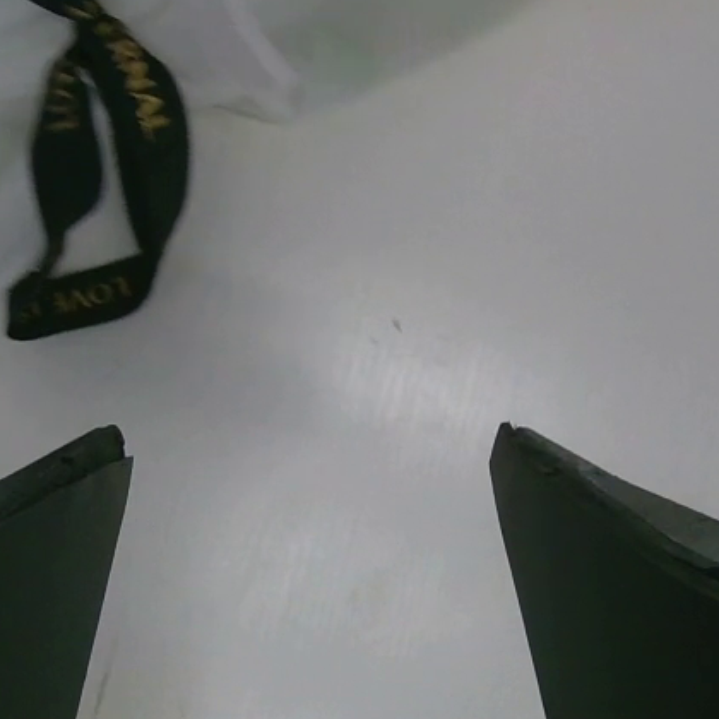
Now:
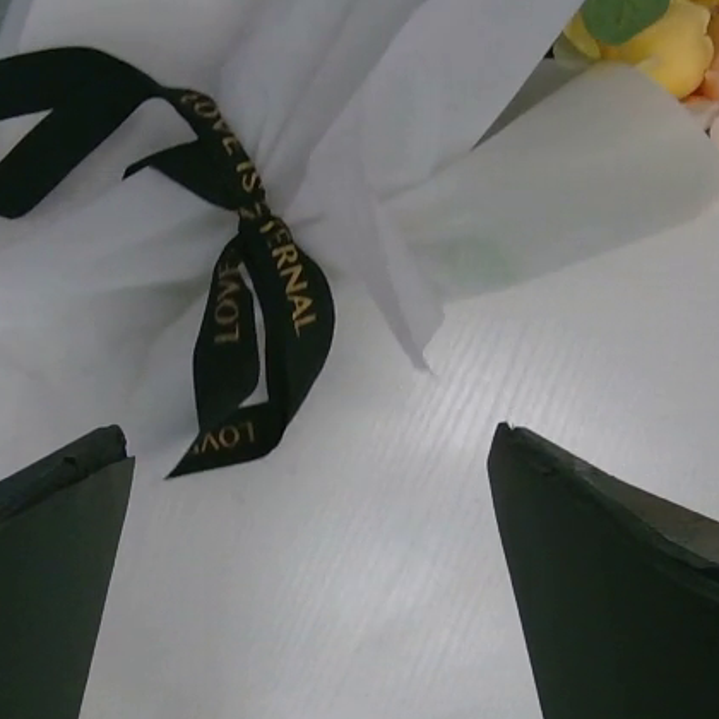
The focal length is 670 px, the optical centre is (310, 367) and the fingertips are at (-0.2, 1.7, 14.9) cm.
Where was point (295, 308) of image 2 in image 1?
[139, 105]
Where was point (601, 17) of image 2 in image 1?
out of view
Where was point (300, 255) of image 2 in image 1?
[144, 54]
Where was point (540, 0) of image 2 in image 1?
out of view
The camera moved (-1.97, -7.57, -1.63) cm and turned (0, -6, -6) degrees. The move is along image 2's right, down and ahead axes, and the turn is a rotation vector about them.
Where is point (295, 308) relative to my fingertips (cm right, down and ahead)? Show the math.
In image 1: (139, 105)
Lens distortion: small
With the camera's turn undone = (139, 105) rotated by (0, 6, 6) degrees = (239, 97)
Disparity in y = 97 - 308 = -211 px
Pixels from centre = 97 - 367 = -270 px
Depth = (focal length * move down - pixels from centre * move ahead) / disparity = (670 * (-7.57) - (-270) * (-1.63)) / (-211) = (-5071.9 - 440.1) / (-211) = -5512 / (-211) = 26.1 cm
Right of the camera = (x - centre x) * depth / focal length = (295 - 310) * 26.1 / 670 = -0.6 cm
Down from the camera = (y - centre y) * depth / focal length = (308 - 367) * 26.1 / 670 = -2.3 cm
Offset = (right, down, depth) - fingertips = (-0.6, -2.3, 26.1) - (-0.2, 1.7, 14.9) = (-0.4, -4.0, 11.2) cm
Between the fingers? no
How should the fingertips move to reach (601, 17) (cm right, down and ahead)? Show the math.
In image 1: out of view, so can't triangulate
Estimated depth ~ 22.5 cm
Right of the camera ~ 10.0 cm
Down from the camera ~ -12.0 cm
Offset = (right, down, depth) - fingertips = (10.0, -12.0, 22.5) - (-0.2, 1.7, 14.9) = (10.2, -13.7, 7.6) cm
Between the fingers? no
